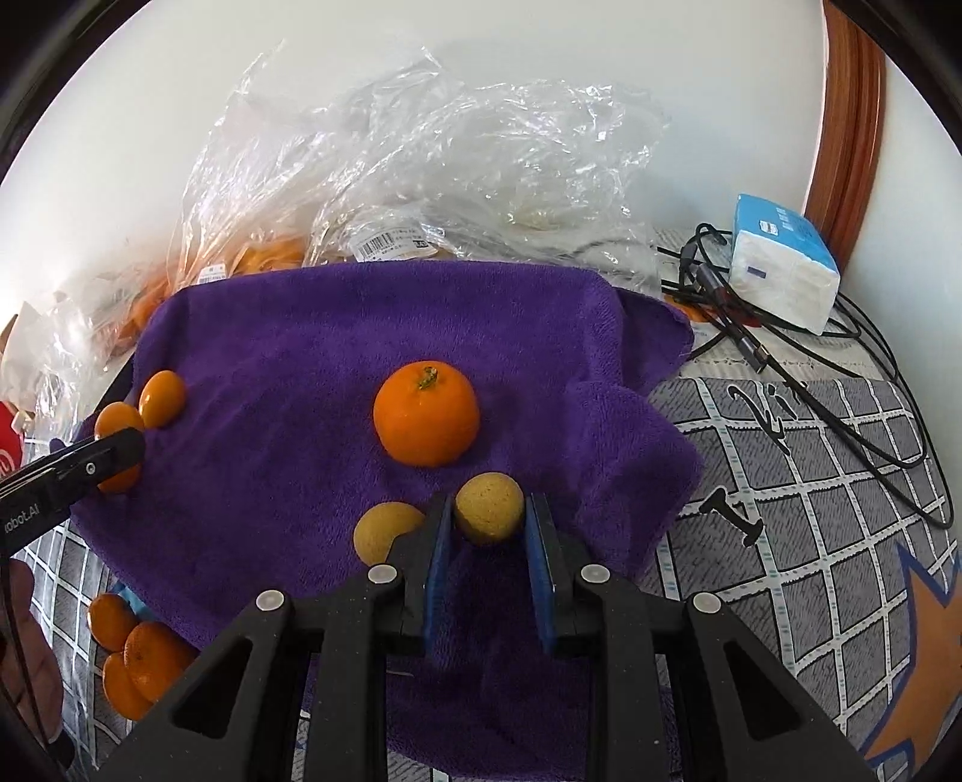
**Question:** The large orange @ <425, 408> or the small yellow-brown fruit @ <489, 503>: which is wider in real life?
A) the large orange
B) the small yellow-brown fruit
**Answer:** A

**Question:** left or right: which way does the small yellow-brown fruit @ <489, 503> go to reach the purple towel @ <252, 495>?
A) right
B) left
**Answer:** B

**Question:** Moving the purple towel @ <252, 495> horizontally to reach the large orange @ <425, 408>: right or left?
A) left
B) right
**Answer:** B

